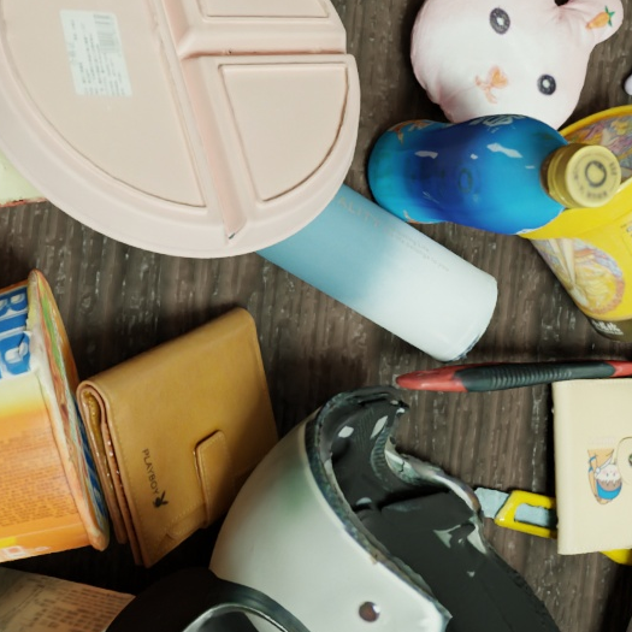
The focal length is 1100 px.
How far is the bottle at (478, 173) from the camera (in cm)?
60.8
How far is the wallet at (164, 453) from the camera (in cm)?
62.5
